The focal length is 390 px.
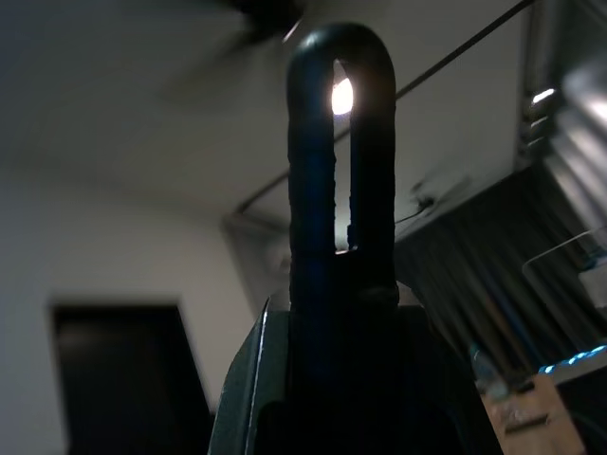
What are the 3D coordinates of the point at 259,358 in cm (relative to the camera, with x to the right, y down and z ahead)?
(-0.8, 2.5, 7.1)

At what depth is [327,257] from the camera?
0.240 ft

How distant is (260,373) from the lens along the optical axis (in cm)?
6.8

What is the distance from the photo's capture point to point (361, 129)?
7.3cm

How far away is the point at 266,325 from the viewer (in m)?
0.07

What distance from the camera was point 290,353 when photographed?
75 mm

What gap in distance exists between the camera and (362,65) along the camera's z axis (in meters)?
0.07

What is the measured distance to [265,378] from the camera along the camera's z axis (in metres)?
0.07

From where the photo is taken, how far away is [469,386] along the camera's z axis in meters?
0.07

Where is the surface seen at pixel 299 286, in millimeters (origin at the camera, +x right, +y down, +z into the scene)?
(-1, 13, 74)

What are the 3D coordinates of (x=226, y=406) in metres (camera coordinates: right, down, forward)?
(-0.013, 0.032, 0.067)

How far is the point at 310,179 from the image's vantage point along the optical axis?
0.07 meters

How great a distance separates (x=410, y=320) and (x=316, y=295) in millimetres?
20
